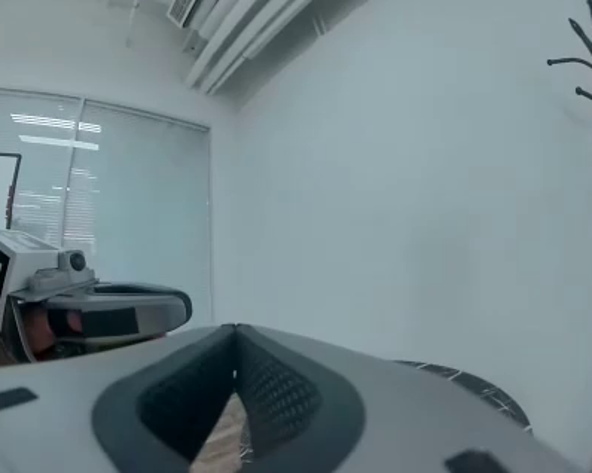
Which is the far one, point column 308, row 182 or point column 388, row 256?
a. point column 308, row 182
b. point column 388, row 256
a
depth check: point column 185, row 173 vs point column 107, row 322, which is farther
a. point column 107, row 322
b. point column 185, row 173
b
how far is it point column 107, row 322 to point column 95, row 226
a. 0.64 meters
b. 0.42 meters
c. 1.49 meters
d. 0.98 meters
c
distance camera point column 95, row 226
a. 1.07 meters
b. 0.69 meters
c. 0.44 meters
a
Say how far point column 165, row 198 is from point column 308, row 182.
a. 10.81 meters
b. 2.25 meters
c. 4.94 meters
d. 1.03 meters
d
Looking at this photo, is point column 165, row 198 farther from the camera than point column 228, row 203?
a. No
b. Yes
a
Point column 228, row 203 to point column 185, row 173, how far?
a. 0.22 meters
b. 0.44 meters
b
